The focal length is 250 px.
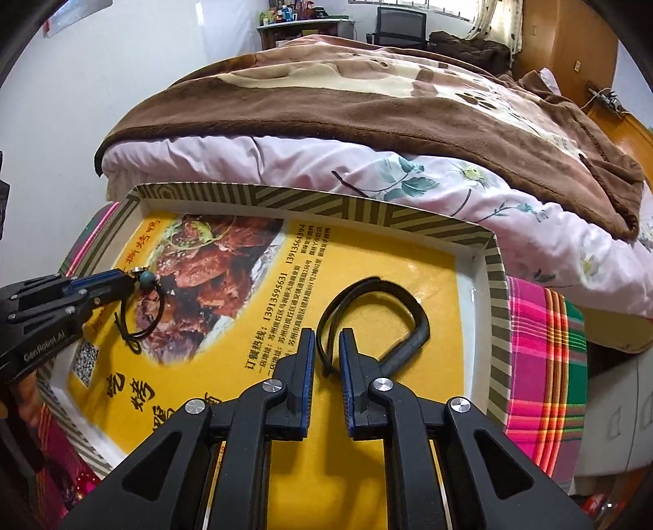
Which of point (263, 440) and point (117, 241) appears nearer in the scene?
point (263, 440)

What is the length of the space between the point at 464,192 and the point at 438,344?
23.8 cm

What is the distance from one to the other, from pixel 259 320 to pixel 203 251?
0.258 feet

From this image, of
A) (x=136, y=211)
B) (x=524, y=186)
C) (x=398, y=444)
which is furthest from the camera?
(x=524, y=186)

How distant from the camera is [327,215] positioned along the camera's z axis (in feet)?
0.58

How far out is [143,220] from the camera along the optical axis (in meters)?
0.21

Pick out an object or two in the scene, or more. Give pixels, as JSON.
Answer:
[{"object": "cord bracelet", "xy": [143, 309]}, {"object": "black band", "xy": [420, 326]}]

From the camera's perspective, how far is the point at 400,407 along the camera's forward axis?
0.06 meters

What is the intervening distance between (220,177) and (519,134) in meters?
0.69

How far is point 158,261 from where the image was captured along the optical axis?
18.0 centimetres

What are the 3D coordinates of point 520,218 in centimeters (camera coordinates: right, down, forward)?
(26.8, -7.6, 26.2)

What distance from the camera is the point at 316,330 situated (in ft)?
0.46

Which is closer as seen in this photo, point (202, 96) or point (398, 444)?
point (398, 444)

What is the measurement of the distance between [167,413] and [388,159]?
0.37 meters

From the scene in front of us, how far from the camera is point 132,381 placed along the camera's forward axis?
0.13 m

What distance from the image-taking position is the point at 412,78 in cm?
58.9

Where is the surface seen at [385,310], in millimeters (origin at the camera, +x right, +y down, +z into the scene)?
(38, 23, 151)

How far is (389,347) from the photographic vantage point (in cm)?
13.9
